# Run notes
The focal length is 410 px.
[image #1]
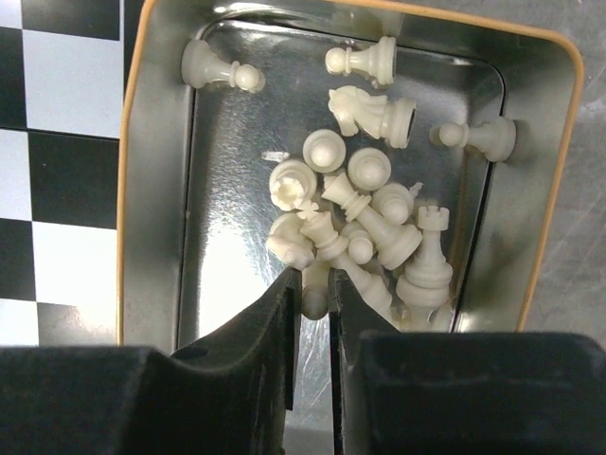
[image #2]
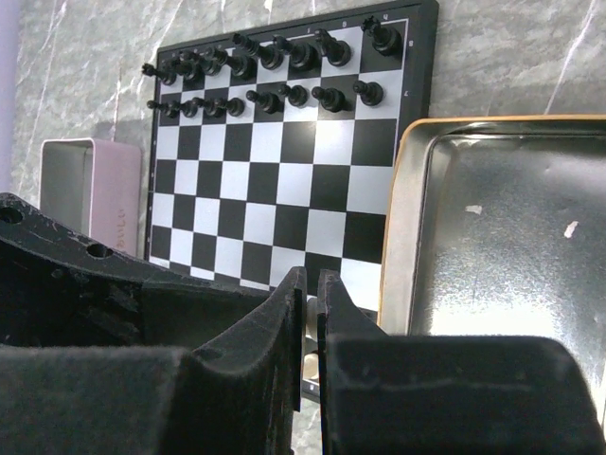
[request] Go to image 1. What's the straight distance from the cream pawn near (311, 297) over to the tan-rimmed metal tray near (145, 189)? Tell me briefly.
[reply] 6.6 cm or so.
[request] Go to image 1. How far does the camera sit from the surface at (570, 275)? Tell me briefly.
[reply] Around 16.5 cm.
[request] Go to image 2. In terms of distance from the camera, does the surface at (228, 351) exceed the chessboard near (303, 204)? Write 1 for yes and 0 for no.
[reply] 0
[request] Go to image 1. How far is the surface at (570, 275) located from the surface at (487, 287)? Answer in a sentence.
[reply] The distance is about 4.5 cm.
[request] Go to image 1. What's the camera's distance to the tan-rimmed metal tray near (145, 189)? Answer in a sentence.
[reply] It's roughly 13.2 cm from the lens.
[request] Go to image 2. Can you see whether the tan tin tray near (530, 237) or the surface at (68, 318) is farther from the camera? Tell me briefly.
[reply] the tan tin tray near (530, 237)
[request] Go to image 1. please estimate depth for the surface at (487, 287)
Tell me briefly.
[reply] Maybe 15.1 cm.
